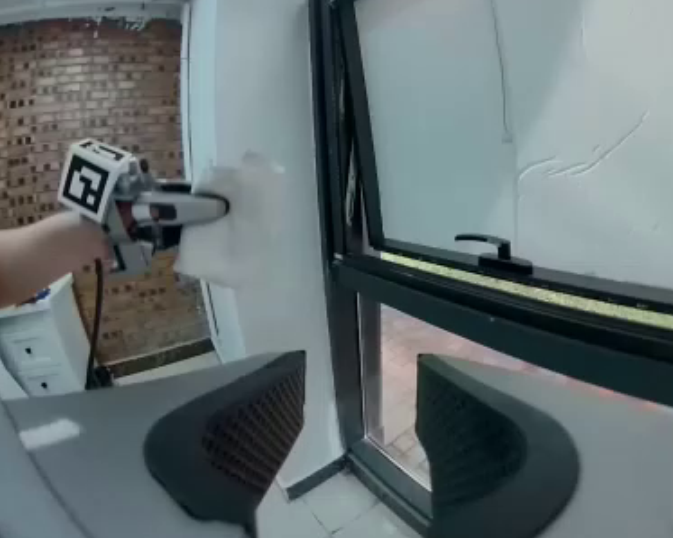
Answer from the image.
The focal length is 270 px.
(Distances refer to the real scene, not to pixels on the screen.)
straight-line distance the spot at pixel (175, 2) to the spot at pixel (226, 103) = 1479 mm
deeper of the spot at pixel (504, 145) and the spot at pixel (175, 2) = the spot at pixel (175, 2)
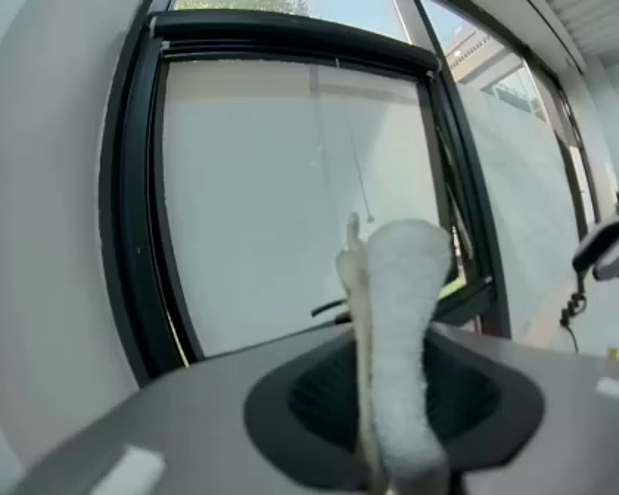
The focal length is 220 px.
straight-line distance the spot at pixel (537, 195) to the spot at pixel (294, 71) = 1232 mm
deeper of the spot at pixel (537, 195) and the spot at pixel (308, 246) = the spot at pixel (537, 195)
